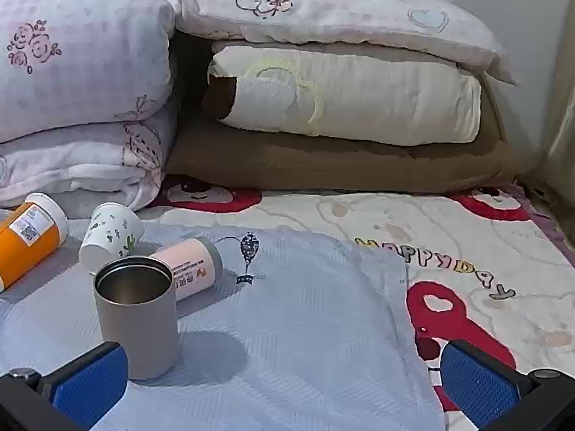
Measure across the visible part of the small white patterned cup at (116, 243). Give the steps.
Real span ≈ 7.0 cm
Edges: (85, 231), (135, 251)
Apparent span = √((135 - 85)² + (251 - 231)²) = 54 px
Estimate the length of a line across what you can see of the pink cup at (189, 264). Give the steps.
Real span ≈ 6.2 cm
Edges: (178, 242), (202, 290)
Apparent span = √((202 - 178)² + (290 - 242)²) = 54 px
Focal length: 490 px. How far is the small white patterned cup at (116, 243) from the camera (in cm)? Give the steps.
Depth = focal length · real span / apparent span = 490 · 7.0 / 54 = 63.5 cm
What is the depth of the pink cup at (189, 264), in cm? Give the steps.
Depth = focal length · real span / apparent span = 490 · 6.2 / 54 = 56.3 cm
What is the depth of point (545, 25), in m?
1.214
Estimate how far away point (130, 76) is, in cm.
65.7
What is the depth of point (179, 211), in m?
0.779
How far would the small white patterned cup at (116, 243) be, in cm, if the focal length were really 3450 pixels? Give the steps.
Depth = focal length · real span / apparent span = 3450 · 7.0 / 54 = 447.2 cm
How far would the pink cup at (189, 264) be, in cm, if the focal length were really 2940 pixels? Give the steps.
Depth = focal length · real span / apparent span = 2940 · 6.2 / 54 = 337.6 cm
